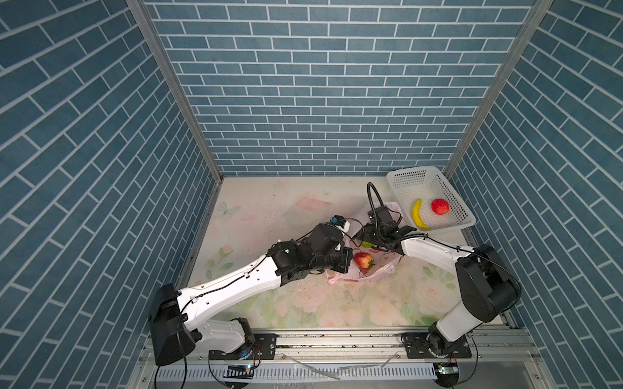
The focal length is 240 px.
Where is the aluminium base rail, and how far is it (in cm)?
(342, 346), 76.6 cm
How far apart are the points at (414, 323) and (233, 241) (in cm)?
75.2
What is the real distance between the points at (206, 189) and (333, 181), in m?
0.632
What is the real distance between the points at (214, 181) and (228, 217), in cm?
29.3
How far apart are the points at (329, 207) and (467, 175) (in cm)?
65.4
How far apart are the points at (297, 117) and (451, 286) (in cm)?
90.1
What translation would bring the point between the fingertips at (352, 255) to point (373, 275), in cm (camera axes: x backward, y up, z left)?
-0.8, -6.1, -6.7
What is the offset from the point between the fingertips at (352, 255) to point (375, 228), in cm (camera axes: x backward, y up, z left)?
-0.9, 8.3, -7.2
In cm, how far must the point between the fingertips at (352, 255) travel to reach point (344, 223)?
11.9
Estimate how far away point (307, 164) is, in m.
1.228
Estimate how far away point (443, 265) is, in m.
0.551
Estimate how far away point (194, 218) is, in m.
1.064
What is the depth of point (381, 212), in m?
0.728
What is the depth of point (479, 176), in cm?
102.7
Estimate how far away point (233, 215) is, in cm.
108.8
